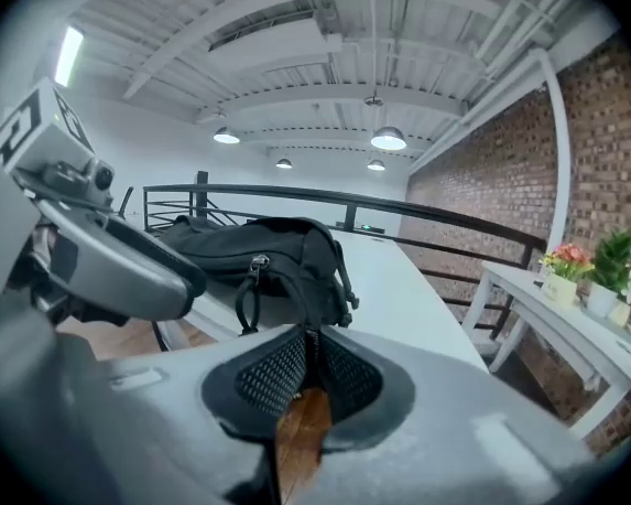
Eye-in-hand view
What is the distance between the camera and the spot at 390,193 (m)?

5.6 meters

How far is the spot at 443,325 to the spot at 235,116 (m)?

5.4 meters

what is distance between the spot at 430,110 and the spot at 390,224
(in m)

4.4 meters

The spot at 408,178 is how far from the spot at 328,139 (m)?

3.3 meters

